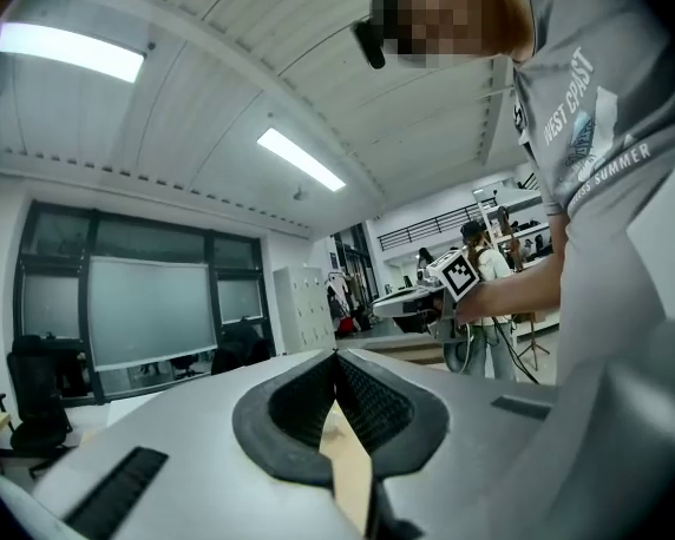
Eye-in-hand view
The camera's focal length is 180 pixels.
* **point (372, 282) z distance from camera:** 4.51 m
* **point (240, 107) z distance from camera:** 1.16 m
* **point (287, 146) z distance from camera:** 1.44 m
* **point (411, 127) z distance from camera:** 1.80 m
